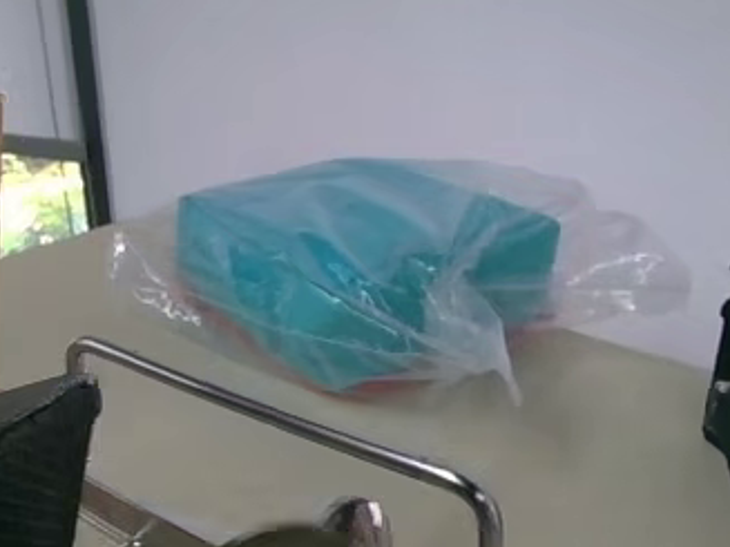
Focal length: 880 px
Report the depth difference of the surface at 474,213 with respect to the surface at 52,436.
It's 50.7 centimeters farther away.
Judge whether the surface at 635,304 lies more than 100 centimeters away from the camera.
No
Compared with the surface at 106,99, is the surface at 534,302 closer to the camera?
Yes
From the viewpoint of this shot, is the surface at 222,340 under 100 centimeters away?
Yes
Please report the distance between the lens and the surface at 146,304.
Approximately 64.8 centimeters.
